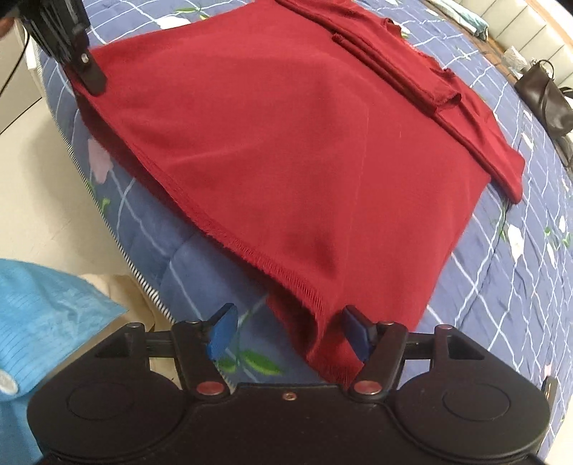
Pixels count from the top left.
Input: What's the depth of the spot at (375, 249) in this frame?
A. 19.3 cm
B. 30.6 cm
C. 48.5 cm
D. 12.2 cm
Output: A.
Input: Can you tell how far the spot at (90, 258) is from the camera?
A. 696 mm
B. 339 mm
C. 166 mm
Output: A.
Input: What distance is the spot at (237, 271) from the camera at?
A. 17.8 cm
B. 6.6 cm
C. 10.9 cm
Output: A.
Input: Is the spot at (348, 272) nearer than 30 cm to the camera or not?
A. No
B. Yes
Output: B.
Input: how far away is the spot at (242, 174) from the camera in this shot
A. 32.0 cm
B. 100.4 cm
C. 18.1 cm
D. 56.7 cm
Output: C.
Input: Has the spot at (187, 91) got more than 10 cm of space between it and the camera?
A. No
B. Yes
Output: B.
